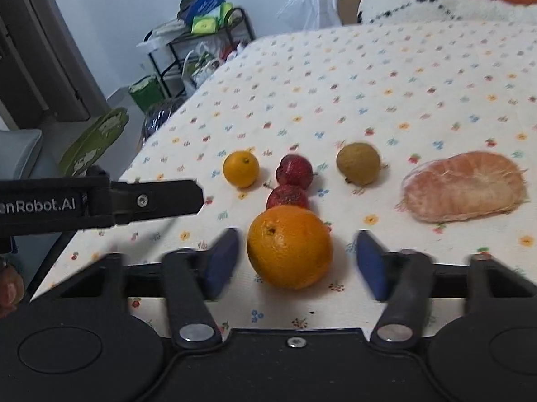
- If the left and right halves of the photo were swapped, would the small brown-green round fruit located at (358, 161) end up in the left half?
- Yes.
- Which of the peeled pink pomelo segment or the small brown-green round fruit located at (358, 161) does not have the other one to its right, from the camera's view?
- The peeled pink pomelo segment.
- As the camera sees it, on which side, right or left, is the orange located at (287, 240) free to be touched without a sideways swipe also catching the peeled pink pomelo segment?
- Left.
